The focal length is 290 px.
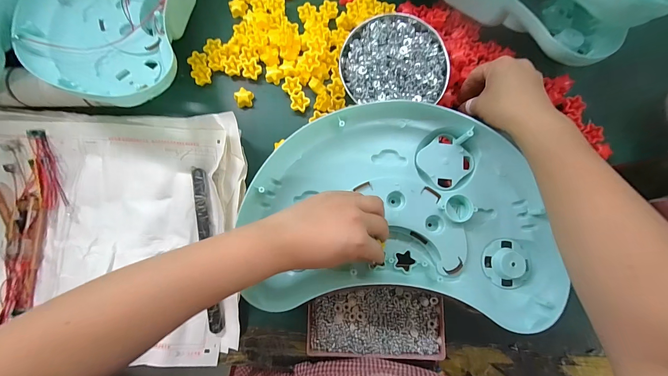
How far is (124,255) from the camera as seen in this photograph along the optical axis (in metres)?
0.362

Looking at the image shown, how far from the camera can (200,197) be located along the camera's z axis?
1.250ft

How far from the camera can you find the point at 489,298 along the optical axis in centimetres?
31.1

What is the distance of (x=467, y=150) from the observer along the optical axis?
0.348 meters

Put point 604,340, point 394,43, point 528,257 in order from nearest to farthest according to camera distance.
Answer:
point 604,340, point 528,257, point 394,43

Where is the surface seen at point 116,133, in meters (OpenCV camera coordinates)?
(-0.285, -0.071, 0.383)

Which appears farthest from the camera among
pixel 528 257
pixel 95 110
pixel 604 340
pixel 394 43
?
pixel 95 110

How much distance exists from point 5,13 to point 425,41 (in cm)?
52.7

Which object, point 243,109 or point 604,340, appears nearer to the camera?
point 604,340

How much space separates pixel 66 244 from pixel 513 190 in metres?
0.540

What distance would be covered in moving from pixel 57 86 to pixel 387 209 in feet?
1.303

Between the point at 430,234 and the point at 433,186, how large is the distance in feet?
0.181

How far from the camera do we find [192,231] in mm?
375

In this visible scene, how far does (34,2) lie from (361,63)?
440 millimetres

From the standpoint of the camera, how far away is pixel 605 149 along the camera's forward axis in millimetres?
372

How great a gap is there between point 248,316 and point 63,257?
237 millimetres

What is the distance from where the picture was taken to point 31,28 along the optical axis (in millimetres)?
375

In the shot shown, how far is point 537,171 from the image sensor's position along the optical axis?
0.891ft

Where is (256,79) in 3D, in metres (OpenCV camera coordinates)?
(-0.109, -0.153, 0.413)

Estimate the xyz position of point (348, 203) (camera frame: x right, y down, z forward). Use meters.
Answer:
(0.014, 0.014, 0.267)

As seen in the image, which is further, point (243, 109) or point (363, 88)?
point (243, 109)

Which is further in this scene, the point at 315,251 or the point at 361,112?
the point at 361,112

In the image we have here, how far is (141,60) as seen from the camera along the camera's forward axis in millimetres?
367
